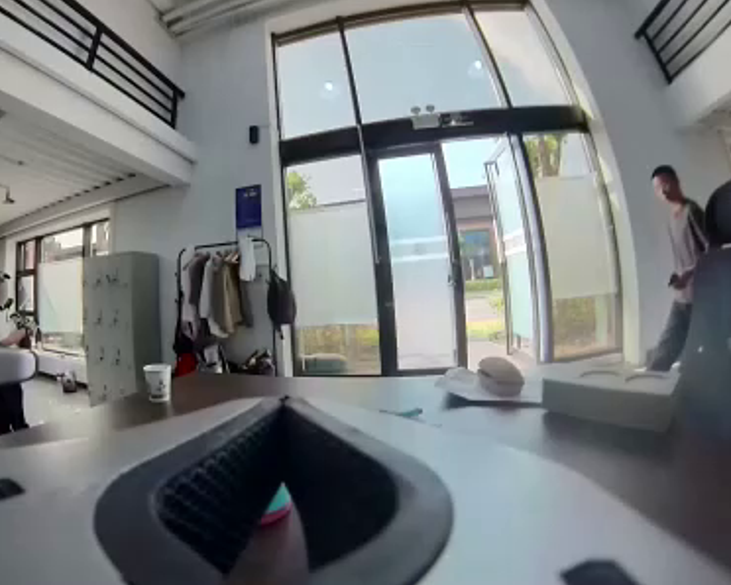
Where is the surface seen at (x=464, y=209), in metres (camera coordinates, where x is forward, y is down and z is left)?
(2.987, -0.820, -1.030)

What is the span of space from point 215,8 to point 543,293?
191.12 inches

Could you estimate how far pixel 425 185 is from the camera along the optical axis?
9.496ft

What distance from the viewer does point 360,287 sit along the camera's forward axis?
2.969 m

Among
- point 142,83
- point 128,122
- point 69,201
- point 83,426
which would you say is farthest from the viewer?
point 69,201

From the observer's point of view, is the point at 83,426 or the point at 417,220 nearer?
the point at 83,426

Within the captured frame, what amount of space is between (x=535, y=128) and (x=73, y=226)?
6.437m

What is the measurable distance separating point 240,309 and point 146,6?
12.906ft

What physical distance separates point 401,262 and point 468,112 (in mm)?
1687

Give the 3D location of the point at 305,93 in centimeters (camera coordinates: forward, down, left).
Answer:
(291.5, -230.5, 58.9)

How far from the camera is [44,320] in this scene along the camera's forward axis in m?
3.236

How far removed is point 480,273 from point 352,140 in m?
1.892

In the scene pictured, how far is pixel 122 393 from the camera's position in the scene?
95.05 inches

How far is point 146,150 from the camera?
6.617ft

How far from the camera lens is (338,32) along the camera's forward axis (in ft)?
9.275

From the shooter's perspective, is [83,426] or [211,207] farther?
[211,207]

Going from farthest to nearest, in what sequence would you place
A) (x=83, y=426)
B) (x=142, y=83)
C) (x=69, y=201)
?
(x=69, y=201) > (x=142, y=83) > (x=83, y=426)

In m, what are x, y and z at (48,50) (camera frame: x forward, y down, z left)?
(0.826, -1.655, 2.050)

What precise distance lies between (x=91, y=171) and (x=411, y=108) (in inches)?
149.26

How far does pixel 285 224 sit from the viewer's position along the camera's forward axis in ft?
9.730

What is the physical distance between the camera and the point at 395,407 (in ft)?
2.159

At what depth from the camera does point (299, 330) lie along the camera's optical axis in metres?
3.020
